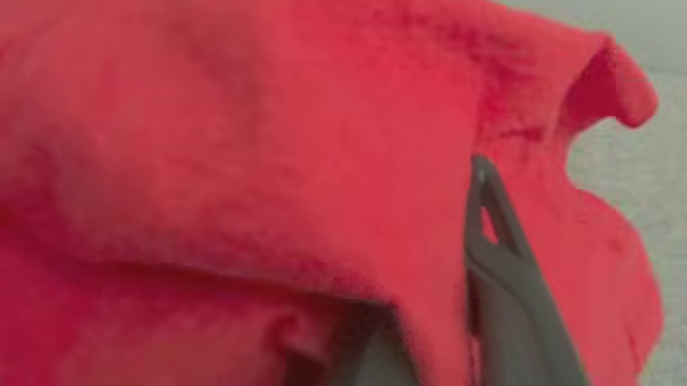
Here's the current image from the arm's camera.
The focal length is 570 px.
Operator: In this picture, how far from the camera is pixel x=674, y=158?
Robot: About 28.7 centimetres.
Operator: Which object lies further away from the lens, pixel x=685, y=360 or pixel x=634, y=151?
Robot: Pixel x=634, y=151 is more distant.
Operator: Pixel x=595, y=176 from pixel x=674, y=158, distance?
Robot: It comes to 7.5 centimetres.
Operator: Please give distance of pixel x=685, y=360 from pixel x=634, y=151.
Robot: roughly 11.3 centimetres
Operator: So how far away from us is pixel x=595, y=176 in this picture?
Robot: Estimated at 25.1 centimetres.
